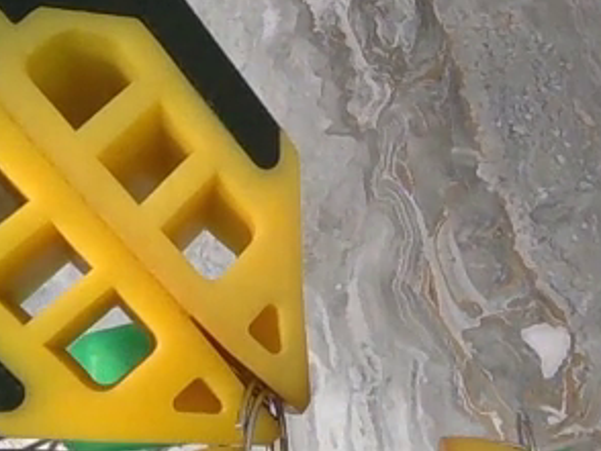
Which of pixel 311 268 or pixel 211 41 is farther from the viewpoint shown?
pixel 311 268

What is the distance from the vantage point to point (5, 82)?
0.091 meters

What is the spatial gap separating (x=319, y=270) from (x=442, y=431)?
0.084m

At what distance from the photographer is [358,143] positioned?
14.32 inches

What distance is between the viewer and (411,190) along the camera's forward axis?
35.2cm

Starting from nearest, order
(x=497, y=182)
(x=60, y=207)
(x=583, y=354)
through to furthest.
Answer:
(x=60, y=207)
(x=583, y=354)
(x=497, y=182)

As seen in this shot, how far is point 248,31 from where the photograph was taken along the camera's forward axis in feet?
1.287

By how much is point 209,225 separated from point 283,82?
0.900ft

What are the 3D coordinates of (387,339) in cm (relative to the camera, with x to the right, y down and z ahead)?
(3.6, 4.7, 33.4)

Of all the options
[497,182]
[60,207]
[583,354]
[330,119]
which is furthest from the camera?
[330,119]

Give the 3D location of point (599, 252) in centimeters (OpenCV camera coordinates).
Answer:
(12.6, 1.1, 33.0)

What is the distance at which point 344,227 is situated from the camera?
1.156ft

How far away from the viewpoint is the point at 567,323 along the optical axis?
32.4 centimetres

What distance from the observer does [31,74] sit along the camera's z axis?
3.69 inches

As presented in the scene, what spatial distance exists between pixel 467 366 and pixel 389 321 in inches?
1.44

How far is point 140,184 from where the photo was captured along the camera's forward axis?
10.9 centimetres

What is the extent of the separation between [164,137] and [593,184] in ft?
0.903

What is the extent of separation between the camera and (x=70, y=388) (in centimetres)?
9.7

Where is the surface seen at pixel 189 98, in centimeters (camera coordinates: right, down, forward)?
(-1.4, -1.6, 10.1)

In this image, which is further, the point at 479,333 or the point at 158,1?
the point at 479,333

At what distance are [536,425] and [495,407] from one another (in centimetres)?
1.7

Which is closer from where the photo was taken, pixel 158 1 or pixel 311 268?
pixel 158 1

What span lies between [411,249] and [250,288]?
0.805 ft
